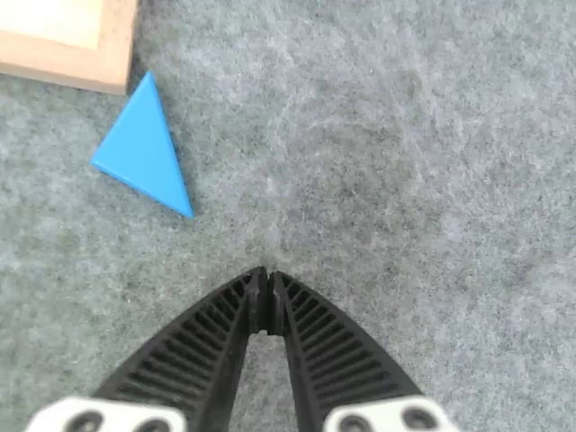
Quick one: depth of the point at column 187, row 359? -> Approximately 93 millimetres.
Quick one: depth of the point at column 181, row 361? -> Approximately 90 millimetres.
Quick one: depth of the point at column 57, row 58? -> Approximately 126 millimetres.
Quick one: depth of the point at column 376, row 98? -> Approximately 172 millimetres.
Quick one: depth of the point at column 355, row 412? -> Approximately 73 millimetres.
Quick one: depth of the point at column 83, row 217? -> Approximately 130 millimetres.
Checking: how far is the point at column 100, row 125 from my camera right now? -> Approximately 135 millimetres.
